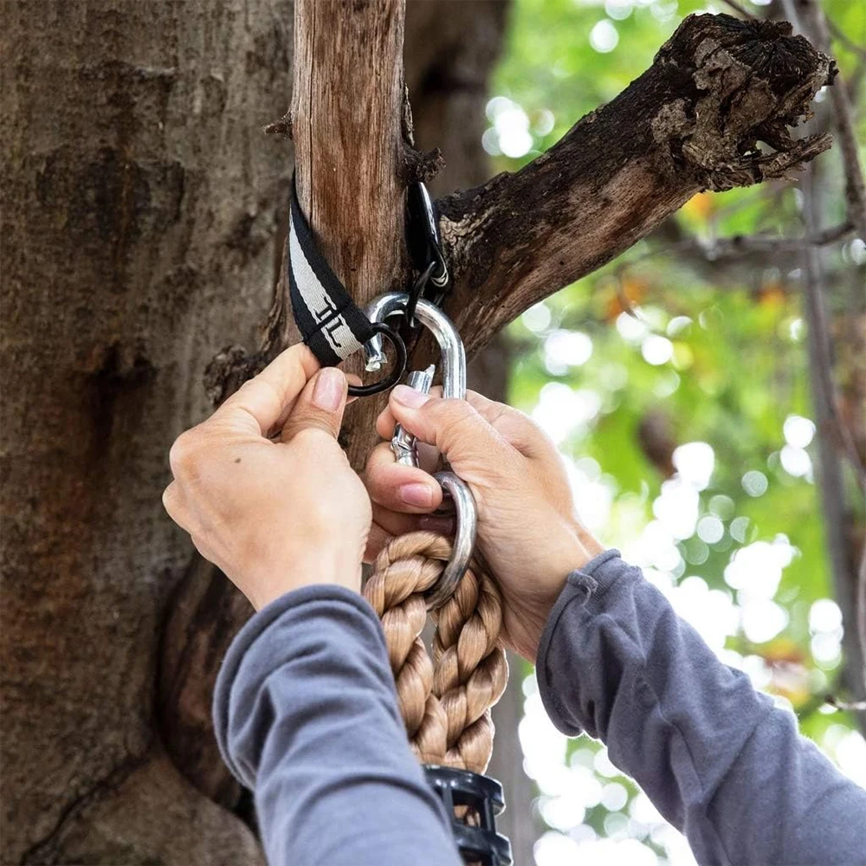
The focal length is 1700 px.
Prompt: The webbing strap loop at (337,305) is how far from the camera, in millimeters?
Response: Around 726 millimetres.

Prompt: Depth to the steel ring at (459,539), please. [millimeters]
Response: That's 693 millimetres.

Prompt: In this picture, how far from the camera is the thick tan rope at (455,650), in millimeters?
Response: It's about 687 millimetres away.

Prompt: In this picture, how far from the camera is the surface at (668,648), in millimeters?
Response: It's 708 millimetres away.

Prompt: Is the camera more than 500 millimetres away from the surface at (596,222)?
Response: Yes.

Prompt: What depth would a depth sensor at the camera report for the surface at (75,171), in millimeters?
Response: It's 847 millimetres away.

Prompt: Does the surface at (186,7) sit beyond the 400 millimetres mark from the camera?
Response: Yes.

